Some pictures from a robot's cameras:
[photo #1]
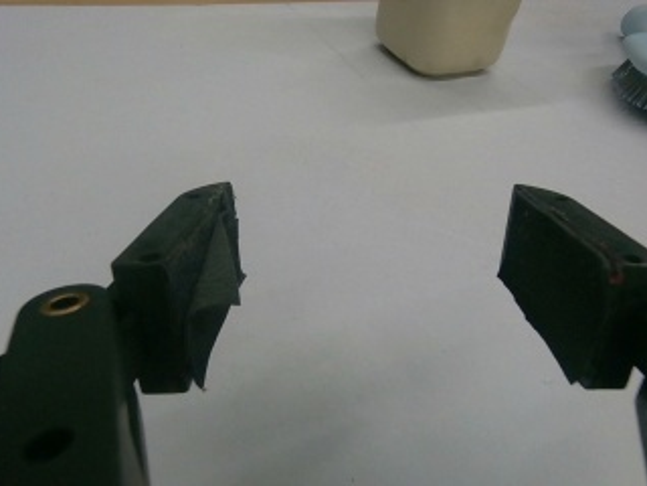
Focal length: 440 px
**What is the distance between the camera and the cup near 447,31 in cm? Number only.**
28.7

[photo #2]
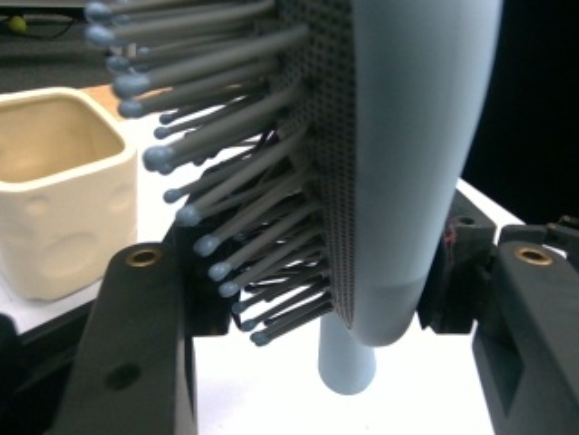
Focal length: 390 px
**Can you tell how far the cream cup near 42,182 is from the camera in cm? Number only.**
19.9

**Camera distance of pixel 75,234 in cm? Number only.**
23.3

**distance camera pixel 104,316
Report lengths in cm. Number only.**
6.4

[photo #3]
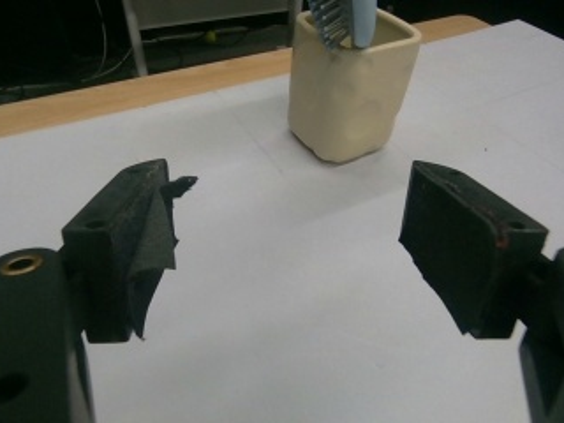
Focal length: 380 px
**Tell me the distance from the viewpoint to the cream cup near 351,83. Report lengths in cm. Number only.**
28.6

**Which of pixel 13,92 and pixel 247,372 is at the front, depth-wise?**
pixel 247,372

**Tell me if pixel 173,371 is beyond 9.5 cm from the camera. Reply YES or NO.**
YES

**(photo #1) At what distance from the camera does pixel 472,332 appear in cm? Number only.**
16.2

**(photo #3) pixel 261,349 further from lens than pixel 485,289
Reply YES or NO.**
YES

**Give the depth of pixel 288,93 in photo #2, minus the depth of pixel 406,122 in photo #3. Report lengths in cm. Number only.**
-34.5

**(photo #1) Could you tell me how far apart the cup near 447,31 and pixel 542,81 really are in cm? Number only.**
10.4

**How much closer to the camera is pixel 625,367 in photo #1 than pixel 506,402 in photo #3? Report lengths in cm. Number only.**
14.3

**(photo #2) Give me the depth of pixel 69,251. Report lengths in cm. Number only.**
23.9

